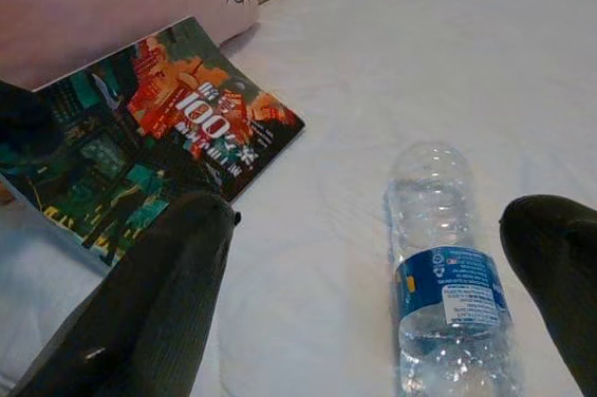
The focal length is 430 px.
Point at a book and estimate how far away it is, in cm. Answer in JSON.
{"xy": [161, 119], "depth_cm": 34.6}
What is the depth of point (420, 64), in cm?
51.3
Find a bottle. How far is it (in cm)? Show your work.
Pixel: (459, 366)
Edges: (395, 291), (499, 283)
Apparent size = √((499 - 395)² + (291 - 283)²) = 104 px
Physical size ≈ 5.6 cm
Distance = focal length × physical size / apparent size = 430 × 5.6 / 104 = 23.2 cm
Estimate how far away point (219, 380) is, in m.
0.238
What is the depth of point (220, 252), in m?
0.094
